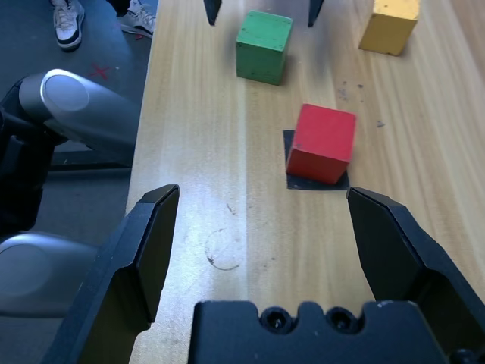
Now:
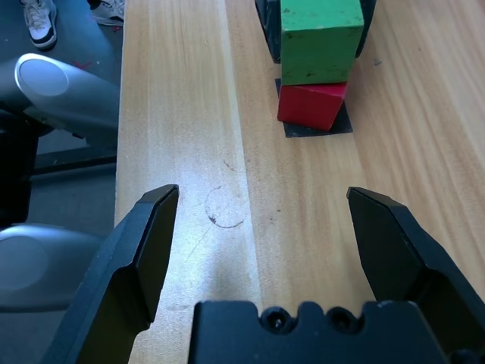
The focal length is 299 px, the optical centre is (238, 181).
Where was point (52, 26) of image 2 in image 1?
[78, 29]
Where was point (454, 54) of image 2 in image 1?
[452, 124]
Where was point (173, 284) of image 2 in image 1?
[168, 319]
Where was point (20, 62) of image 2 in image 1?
[46, 77]
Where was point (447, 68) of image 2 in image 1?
[445, 137]
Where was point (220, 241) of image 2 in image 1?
[216, 282]
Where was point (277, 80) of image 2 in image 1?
[285, 132]
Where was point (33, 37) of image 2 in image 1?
[59, 38]
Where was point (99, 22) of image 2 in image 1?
[124, 29]
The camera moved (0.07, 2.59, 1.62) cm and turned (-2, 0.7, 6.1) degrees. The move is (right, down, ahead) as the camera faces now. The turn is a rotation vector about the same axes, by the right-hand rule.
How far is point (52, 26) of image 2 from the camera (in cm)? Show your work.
In image 1: (78, 29)
Lens distortion: small
With the camera's turn undone = (78, 29) rotated by (2, -0.7, -6.1) degrees = (54, 33)
Disparity in y = 33 - 26 = 7 px, too small to triangulate
Estimated depth: about 132.1 cm
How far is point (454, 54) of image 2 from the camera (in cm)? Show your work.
In image 1: (452, 124)
Lens distortion: small
With the camera's turn undone = (452, 124) rotated by (2, -0.7, -6.1) degrees = (441, 91)
Disparity in y = 91 - 54 = 37 px
Pixels from centre = 91 - 181 = -90 px
Depth = (focal length * move down - pixels from centre * move ahead) / disparity = (299 * 2.59 - (-90) * 1.62) / 37 = (774.41 - (-145.8)) / 37 = 920.21 / 37 = 24.9 cm
